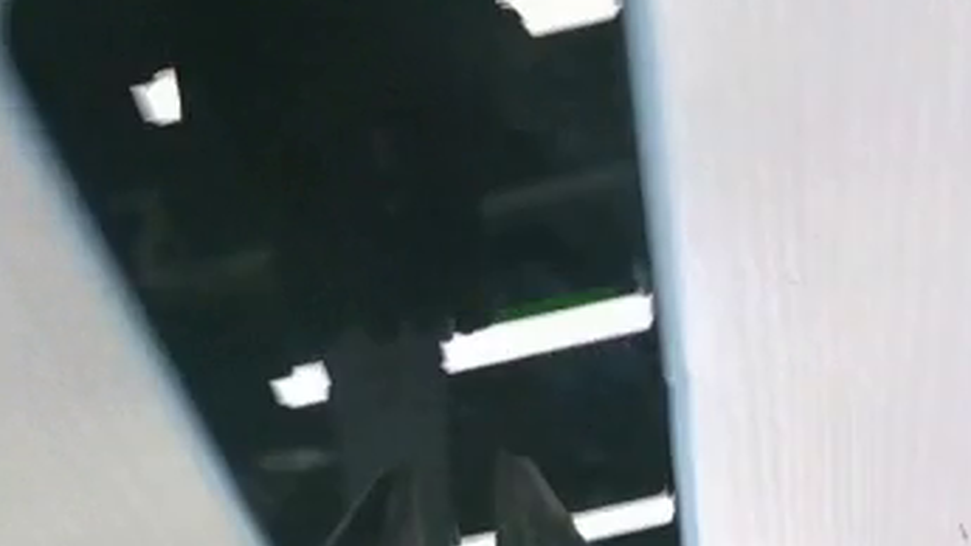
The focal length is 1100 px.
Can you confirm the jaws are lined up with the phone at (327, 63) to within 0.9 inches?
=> No
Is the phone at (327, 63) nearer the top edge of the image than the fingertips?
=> Yes
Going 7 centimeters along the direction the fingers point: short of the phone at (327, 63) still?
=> No
